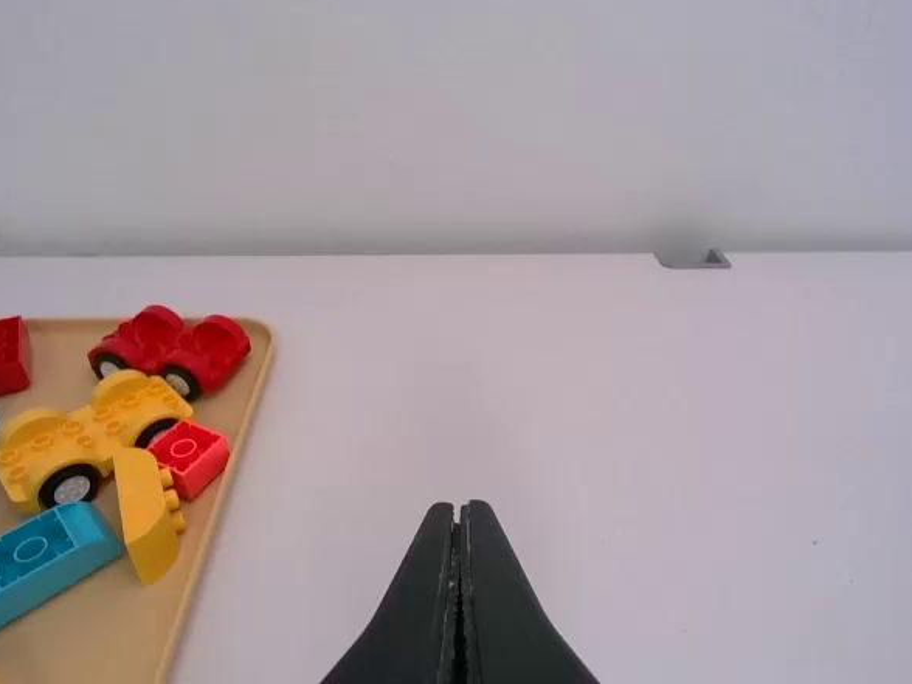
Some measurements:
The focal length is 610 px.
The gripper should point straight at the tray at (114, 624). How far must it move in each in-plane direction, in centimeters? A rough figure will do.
15 centimeters to the left and 17 centimeters down
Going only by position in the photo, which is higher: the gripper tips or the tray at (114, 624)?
the gripper tips
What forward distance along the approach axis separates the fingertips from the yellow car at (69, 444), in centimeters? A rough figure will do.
approximately 19 centimeters
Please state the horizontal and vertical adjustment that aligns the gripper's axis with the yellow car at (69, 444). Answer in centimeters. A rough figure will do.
21 centimeters to the left and 13 centimeters down
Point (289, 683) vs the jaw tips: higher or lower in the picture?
lower
